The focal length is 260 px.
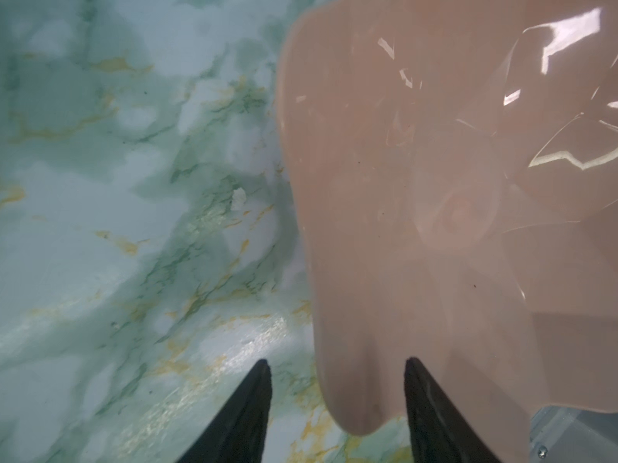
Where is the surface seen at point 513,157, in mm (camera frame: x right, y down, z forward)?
(126, -42, 148)

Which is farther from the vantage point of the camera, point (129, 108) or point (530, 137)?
point (530, 137)

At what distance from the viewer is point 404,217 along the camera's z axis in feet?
0.47

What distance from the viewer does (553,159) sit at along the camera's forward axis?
0.14 m

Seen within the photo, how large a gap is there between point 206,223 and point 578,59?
0.20m

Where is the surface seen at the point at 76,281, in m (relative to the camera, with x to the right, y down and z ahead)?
(-0.097, 0.019, 0.119)

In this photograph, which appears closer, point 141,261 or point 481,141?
point 141,261

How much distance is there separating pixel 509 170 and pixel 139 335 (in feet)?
0.72

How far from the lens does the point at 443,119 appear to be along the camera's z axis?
137 millimetres

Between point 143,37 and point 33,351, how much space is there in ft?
0.43

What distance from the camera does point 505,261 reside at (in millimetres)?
163

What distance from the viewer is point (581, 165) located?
0.14 meters

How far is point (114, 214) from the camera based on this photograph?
11.9 cm

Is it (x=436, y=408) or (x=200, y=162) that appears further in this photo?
(x=200, y=162)

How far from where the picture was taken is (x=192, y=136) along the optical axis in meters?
0.12

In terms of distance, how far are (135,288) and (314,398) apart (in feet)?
0.36

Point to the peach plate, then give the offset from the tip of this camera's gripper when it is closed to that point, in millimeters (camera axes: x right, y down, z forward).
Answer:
[467,201], offset (91, -67, 60)

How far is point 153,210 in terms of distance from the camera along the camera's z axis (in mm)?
123
